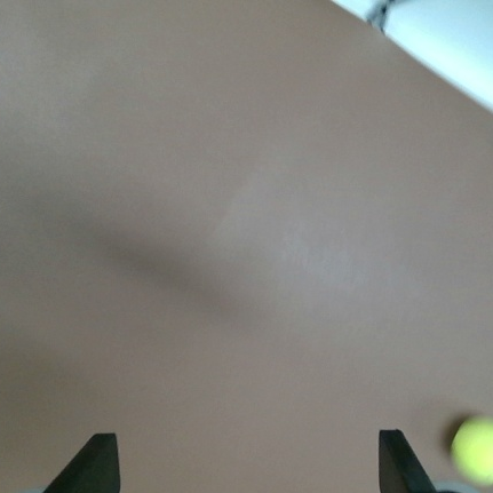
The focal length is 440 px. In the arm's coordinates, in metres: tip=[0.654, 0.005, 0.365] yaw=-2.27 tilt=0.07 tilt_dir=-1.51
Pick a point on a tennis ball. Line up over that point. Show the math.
Tennis ball: at (483, 446)
Going straight down, the gripper lands at: (250, 307)
Error right in the picture ~ 0.259 m
Error up in the picture ~ -0.157 m
Picture right, in the arm's axes = (cos(yaw), sin(yaw)) = (cos(-2.27), sin(-2.27)) = (-0.644, -0.765)
Picture up, in the arm's axes = (-sin(yaw), cos(yaw)) = (0.765, -0.644)
Move = error right * picture right + error up * picture up = 0.259 * (-0.644, -0.765) + (-0.157) * (0.765, -0.644) = (-0.287, -0.097) m
Goal = tip + move = (0.654, 0.005) + (-0.287, -0.097) = (0.367, -0.092) m
Distance to move = sqrt((-0.287)**2 + (-0.097)**2) = 0.303 m
Already lined up (within 0.02 m)? 0.303 >= 0.02, so no
